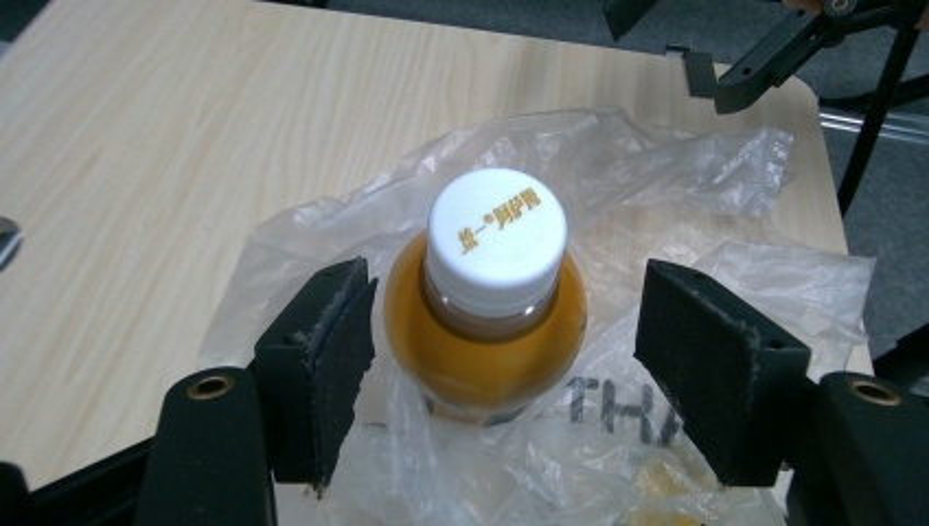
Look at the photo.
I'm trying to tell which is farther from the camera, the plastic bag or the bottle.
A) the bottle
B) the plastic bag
B) the plastic bag
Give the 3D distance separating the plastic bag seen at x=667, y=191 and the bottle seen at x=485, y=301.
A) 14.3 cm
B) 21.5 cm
B) 21.5 cm
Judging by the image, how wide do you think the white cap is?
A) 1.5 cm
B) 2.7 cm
B) 2.7 cm
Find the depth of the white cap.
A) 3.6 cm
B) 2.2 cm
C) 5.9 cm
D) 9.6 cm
D) 9.6 cm
